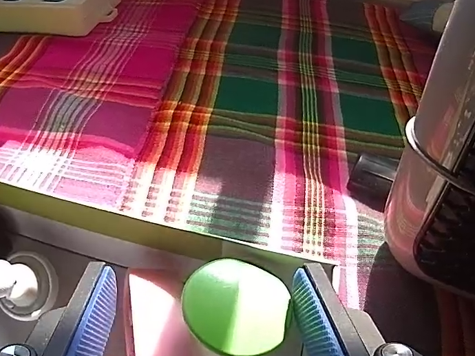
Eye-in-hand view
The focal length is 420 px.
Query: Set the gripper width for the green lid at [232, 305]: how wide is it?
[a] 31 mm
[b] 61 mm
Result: [a]
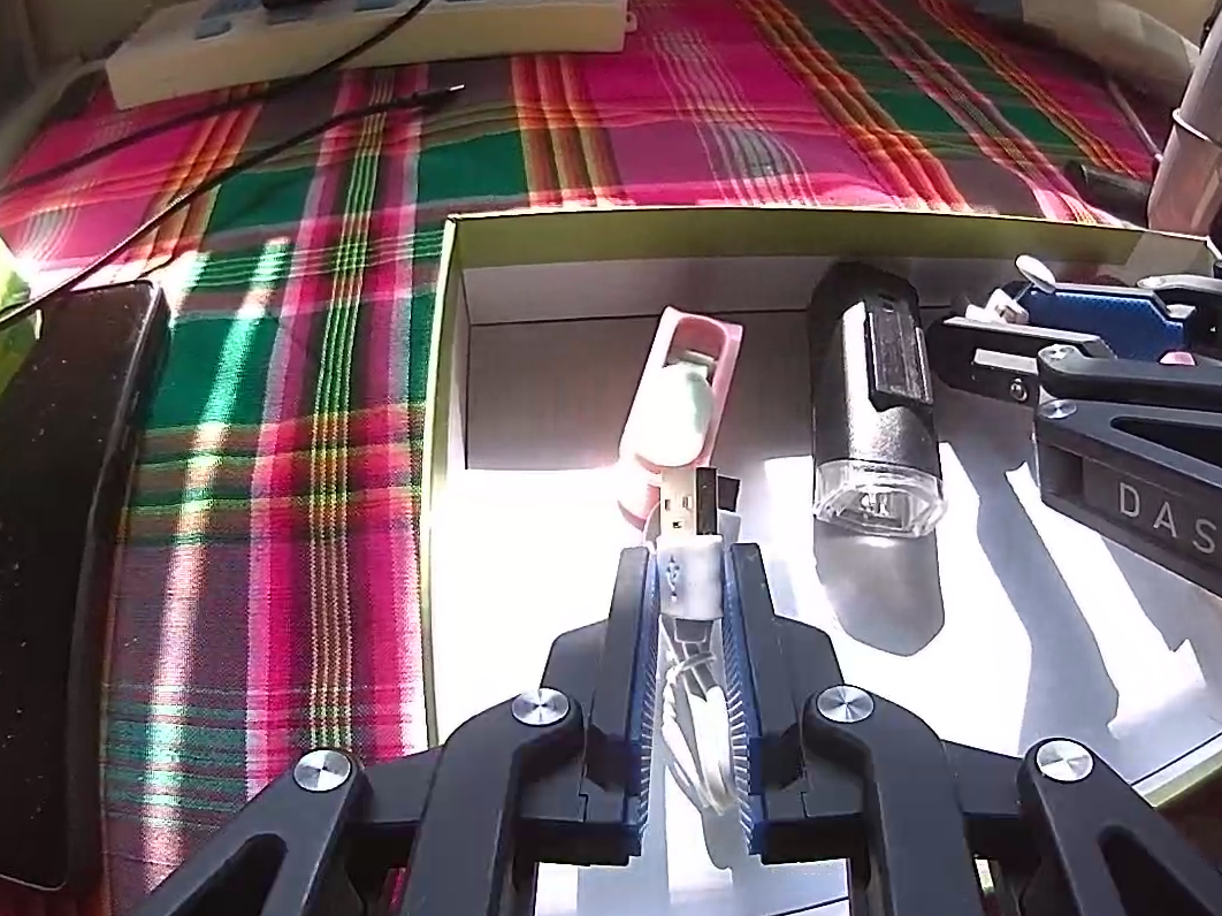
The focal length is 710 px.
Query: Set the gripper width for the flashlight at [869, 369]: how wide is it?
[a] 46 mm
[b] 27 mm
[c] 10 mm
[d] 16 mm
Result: [b]
